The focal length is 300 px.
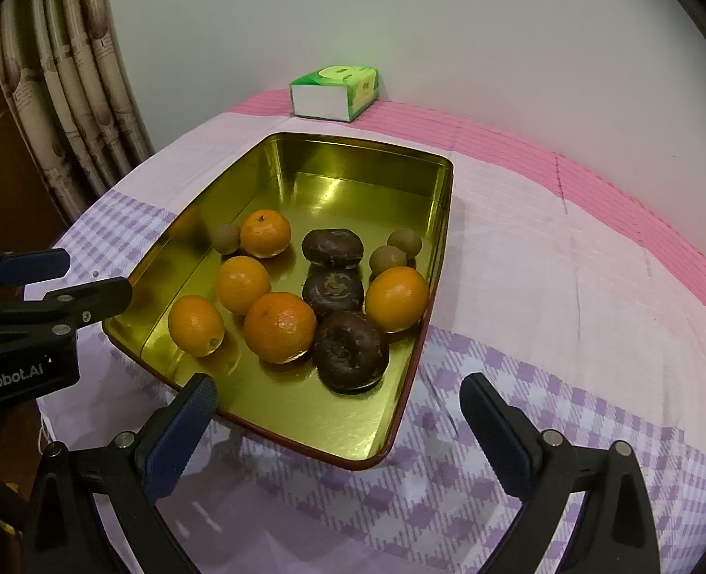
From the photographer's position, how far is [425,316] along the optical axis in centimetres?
13.5

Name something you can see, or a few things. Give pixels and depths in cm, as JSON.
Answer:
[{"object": "green tissue box", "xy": [335, 91], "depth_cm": 34.2}, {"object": "gold metal tray", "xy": [287, 156], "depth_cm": 27.1}]

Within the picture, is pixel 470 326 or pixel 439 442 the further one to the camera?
pixel 470 326

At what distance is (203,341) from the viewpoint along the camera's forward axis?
15.4 centimetres

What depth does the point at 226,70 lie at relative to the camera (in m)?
0.498

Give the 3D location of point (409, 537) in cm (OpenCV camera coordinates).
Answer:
(3.1, 12.7, 10.9)

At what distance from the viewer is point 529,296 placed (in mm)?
199

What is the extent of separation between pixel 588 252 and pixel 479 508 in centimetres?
25.9

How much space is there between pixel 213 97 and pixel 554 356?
0.826 m

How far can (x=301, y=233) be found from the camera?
233 millimetres

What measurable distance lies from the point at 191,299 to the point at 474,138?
1.312 feet

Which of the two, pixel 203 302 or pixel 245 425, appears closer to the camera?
pixel 245 425

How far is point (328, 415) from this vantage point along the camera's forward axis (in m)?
0.152

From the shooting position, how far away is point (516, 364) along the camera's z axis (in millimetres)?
168

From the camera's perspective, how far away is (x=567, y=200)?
0.283 metres

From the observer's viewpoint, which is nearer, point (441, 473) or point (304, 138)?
point (441, 473)

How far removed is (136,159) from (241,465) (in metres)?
1.156

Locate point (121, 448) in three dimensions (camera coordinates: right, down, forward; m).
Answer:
(-0.061, 0.043, 0.051)
